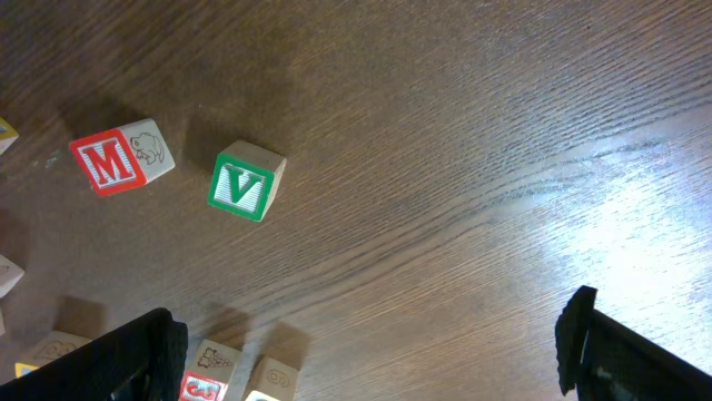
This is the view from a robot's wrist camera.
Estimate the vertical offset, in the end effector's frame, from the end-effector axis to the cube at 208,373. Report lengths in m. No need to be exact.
It's 0.14 meters down in the gripper's frame.

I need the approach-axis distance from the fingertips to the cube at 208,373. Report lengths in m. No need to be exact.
The cube at 208,373 is 0.10 meters ahead.

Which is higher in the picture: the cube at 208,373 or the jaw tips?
In the picture, the jaw tips appear higher than the cube at 208,373.

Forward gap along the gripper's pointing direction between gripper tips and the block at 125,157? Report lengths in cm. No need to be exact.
10 centimeters.

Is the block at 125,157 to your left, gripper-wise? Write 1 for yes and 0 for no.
1

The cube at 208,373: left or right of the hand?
Easy: left.

